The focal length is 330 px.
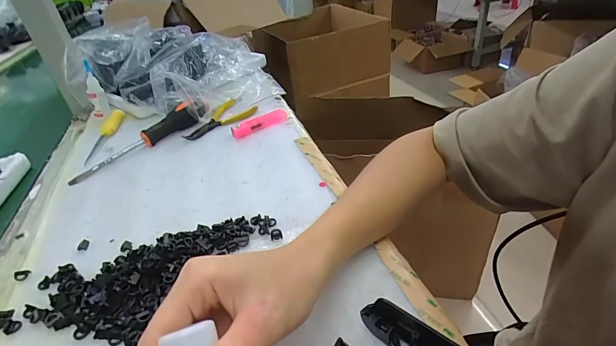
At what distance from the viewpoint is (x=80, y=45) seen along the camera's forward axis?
0.530 meters

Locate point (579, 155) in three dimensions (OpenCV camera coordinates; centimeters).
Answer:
(18.9, -1.2, 23.4)

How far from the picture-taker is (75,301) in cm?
25.0

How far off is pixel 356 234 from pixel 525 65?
1895mm

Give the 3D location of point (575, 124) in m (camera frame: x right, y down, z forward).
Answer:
(0.177, -0.032, 0.222)

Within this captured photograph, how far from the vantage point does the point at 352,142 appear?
1208 mm

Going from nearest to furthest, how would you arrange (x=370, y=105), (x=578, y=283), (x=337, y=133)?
(x=578, y=283) < (x=370, y=105) < (x=337, y=133)

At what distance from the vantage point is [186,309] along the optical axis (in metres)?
0.160

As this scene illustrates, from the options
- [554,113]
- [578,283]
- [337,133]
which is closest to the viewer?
[554,113]

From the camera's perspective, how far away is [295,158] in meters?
0.391

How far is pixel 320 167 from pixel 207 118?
213mm

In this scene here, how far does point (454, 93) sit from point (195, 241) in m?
1.673

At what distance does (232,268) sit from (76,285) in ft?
0.565

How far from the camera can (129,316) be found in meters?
0.234

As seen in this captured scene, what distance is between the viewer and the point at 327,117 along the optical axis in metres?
1.118

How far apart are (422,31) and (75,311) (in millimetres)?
2651

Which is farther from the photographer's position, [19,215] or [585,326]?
[19,215]

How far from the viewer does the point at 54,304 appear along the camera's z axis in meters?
0.251

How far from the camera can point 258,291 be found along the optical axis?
0.167m

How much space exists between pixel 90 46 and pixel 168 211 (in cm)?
36.9

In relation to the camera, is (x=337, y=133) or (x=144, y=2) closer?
(x=144, y=2)

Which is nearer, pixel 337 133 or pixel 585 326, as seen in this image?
pixel 585 326

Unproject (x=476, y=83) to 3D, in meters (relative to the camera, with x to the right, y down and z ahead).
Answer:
(0.836, -0.445, 1.666)
